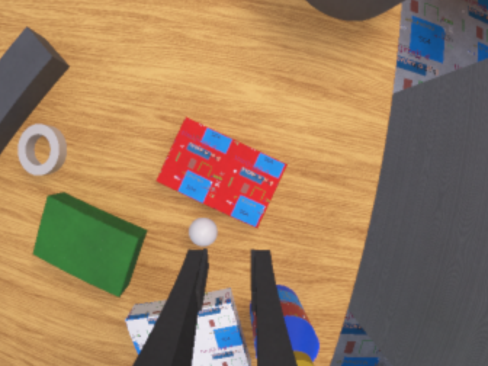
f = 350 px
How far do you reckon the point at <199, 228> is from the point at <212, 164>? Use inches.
2.4
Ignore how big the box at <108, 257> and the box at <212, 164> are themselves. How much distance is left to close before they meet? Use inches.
2.0
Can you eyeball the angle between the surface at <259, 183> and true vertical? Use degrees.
90
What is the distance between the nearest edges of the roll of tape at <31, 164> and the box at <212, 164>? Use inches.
4.1
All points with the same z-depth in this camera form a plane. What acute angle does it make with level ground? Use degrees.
5
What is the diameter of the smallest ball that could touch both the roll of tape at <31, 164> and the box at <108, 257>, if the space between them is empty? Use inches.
0.9
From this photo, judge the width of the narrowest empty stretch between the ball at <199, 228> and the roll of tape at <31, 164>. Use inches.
5.8
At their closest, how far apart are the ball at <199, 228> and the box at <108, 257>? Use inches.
1.7
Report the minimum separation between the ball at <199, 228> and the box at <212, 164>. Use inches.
0.4
